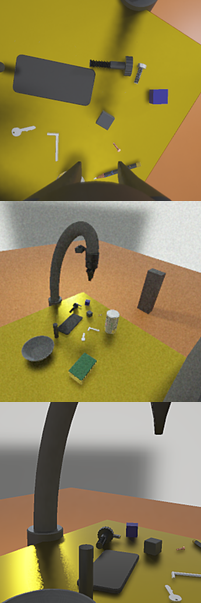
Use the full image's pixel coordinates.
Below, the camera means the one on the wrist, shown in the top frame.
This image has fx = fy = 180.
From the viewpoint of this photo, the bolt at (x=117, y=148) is 38.9 cm away.
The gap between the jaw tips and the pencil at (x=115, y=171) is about 27.0 cm.
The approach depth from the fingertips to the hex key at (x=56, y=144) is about 24.3 cm.
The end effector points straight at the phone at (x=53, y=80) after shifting 9.8 cm to the left and 7.6 cm up.
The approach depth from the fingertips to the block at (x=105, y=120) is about 22.2 cm.
